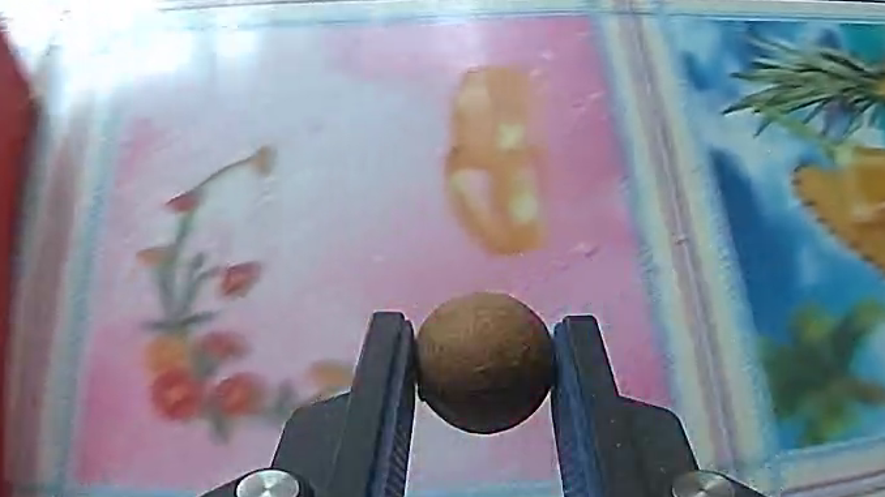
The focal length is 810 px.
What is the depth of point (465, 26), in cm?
22.1
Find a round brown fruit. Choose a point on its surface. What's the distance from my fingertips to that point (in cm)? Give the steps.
Where the fingertips would meet: at (476, 362), depth ≈ 13.1 cm
Round brown fruit: at (482, 373), depth ≈ 11.2 cm
Ahead = object depth - fingertip depth = 11.2 - 13.1 = -1.9 cm
Right of the fingertips ≈ 0.1 cm
Down from the fingertips ≈ -0.3 cm
Total distance = √(ahead² + right² + down²) = √((-1.9)² + 0.1² + (-0.3)²) = 1.9 cm
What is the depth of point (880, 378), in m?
0.168
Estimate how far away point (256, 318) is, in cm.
17.0
